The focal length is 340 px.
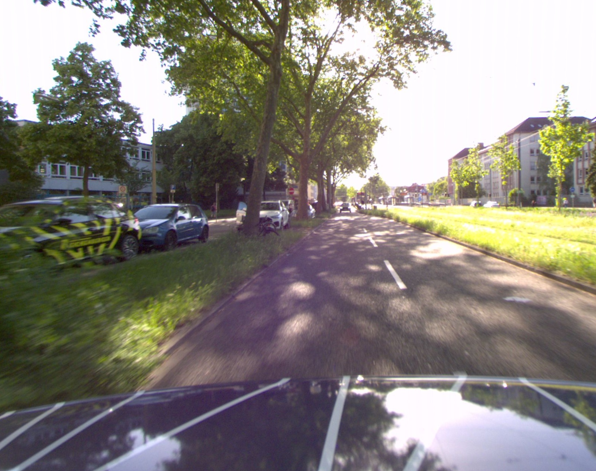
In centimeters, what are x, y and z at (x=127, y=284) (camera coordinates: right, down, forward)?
(-281, 80, 639)

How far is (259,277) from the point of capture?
782 cm

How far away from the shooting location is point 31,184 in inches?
1457

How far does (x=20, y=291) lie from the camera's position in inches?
132

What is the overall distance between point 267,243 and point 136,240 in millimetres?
3517

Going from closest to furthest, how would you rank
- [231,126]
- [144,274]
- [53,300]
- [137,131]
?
[53,300], [144,274], [231,126], [137,131]

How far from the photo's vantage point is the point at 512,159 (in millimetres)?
29807

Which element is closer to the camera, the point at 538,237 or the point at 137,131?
the point at 538,237

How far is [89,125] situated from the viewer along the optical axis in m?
27.0

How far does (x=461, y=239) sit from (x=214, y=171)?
1368 inches

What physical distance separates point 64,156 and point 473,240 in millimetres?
32073

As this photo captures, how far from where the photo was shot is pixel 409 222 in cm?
2139

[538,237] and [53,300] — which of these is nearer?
[53,300]

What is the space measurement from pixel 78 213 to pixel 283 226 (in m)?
10.7

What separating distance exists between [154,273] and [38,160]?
2619cm

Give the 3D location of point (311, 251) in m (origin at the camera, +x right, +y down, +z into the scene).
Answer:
(0.55, 0.53, 12.12)

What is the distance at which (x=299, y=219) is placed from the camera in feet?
80.7

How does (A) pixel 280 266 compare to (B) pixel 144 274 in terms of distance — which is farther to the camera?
(A) pixel 280 266

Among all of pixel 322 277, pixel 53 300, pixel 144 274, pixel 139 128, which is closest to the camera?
pixel 53 300

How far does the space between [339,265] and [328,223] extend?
60.4ft

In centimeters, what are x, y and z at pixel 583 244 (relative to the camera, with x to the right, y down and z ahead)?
(922, 33, 988)

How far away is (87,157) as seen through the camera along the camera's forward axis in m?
27.7

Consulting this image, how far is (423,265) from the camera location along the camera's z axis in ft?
27.6
